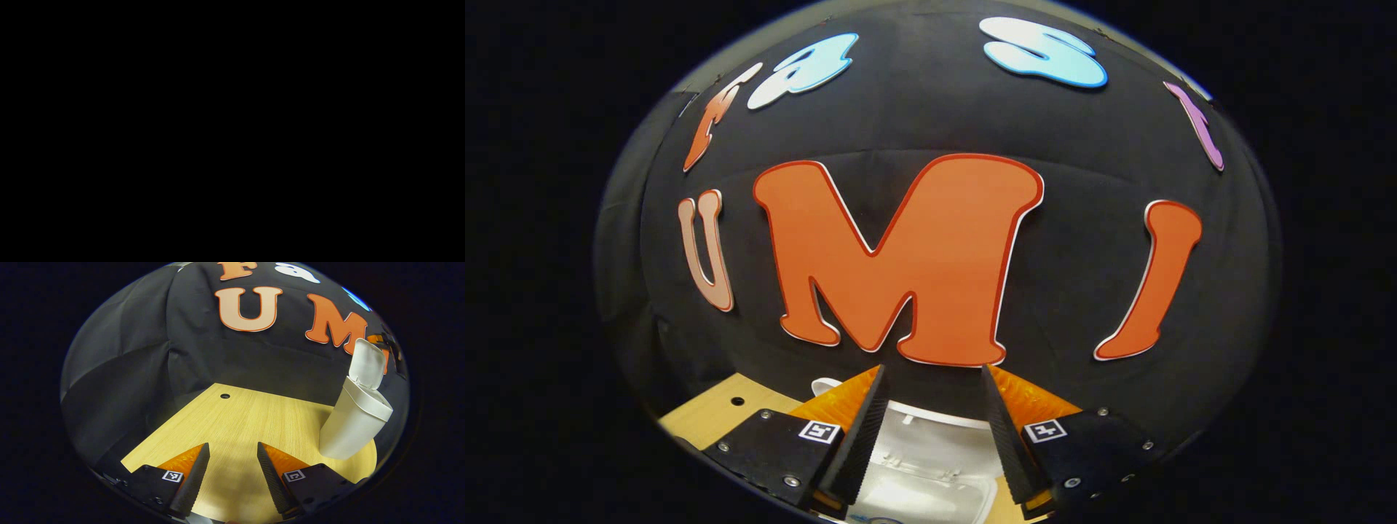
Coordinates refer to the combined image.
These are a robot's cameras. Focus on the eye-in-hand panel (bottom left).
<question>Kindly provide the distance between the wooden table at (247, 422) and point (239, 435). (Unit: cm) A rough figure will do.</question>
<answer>~8cm</answer>
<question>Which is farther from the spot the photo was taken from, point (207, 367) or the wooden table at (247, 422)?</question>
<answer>point (207, 367)</answer>
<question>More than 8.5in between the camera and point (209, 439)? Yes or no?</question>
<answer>yes</answer>
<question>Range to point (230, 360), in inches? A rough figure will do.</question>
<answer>~24in</answer>
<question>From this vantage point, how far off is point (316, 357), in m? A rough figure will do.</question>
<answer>~0.42m</answer>
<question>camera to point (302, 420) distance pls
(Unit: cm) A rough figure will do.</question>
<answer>~48cm</answer>
